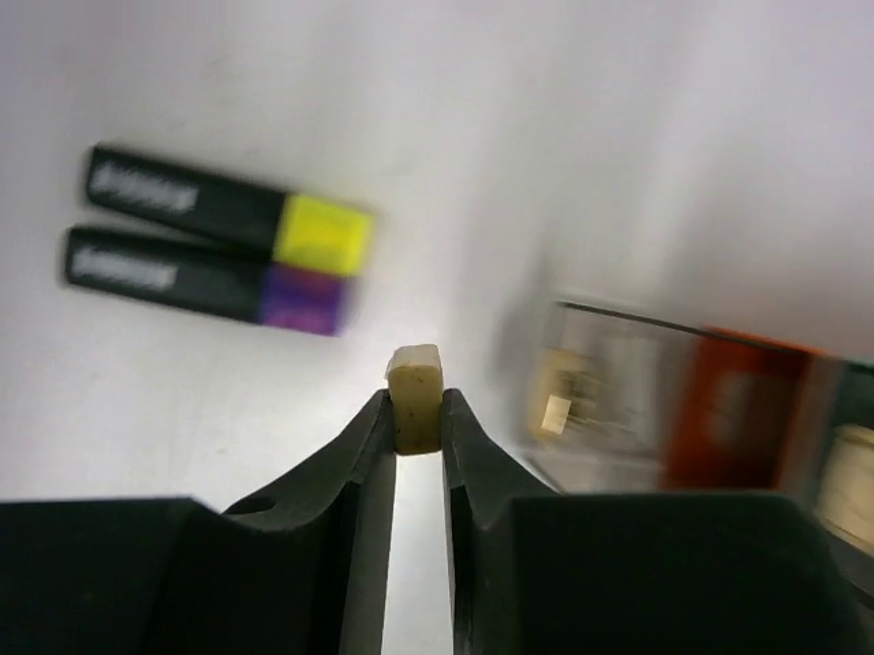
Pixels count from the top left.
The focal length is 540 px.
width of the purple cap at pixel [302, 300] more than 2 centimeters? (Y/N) Y
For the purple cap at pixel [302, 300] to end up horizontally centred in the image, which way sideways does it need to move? Right
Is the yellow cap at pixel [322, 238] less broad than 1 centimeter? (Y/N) N
